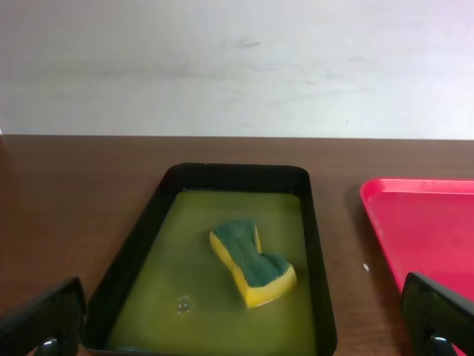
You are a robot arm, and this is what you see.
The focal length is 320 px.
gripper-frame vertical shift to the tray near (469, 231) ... down by 6 inches
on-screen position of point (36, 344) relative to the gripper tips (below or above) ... below
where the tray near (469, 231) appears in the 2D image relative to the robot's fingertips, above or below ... above
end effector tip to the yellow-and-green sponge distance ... 8 inches
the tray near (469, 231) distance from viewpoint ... 15 inches
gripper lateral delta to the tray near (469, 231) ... right by 10 inches
